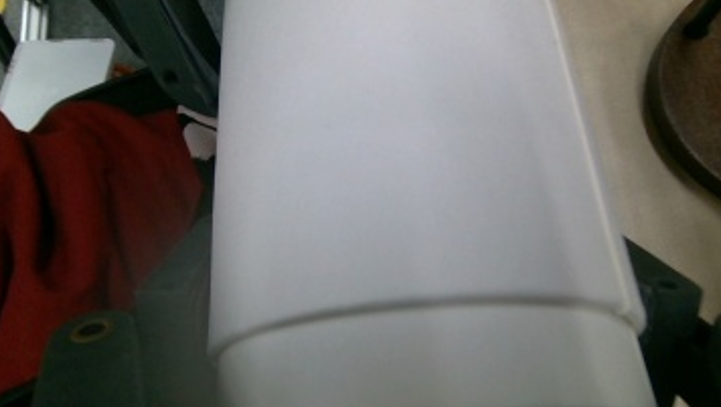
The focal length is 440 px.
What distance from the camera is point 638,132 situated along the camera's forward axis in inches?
7.19

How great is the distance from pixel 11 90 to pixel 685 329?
3.694ft

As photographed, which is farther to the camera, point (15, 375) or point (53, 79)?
point (53, 79)

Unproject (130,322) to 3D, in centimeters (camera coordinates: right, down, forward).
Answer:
(-3.5, 1.8, 6.6)

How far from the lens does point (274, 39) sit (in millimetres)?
70

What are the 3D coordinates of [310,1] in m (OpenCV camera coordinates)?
(-0.008, -0.032, 0.070)

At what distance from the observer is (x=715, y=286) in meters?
0.163

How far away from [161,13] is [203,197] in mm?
216

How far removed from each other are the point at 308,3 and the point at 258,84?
0.60 inches

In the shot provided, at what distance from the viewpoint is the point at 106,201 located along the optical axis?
0.858ft

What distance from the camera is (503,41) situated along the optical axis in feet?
0.219

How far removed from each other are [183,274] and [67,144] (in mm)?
256

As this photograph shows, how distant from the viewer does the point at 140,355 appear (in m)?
0.061

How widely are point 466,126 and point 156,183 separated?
0.900 feet

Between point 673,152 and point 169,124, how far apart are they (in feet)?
1.021

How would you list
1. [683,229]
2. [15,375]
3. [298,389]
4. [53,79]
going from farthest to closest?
[53,79]
[15,375]
[683,229]
[298,389]

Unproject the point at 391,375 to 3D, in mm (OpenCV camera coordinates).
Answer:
(4, 20, 52)

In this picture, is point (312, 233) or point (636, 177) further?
point (636, 177)

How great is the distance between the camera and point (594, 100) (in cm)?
19.0

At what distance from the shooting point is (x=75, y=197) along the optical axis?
24.6 cm

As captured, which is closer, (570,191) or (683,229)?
(570,191)

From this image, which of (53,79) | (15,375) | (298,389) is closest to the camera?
(298,389)

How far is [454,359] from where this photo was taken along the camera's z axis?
0.169ft
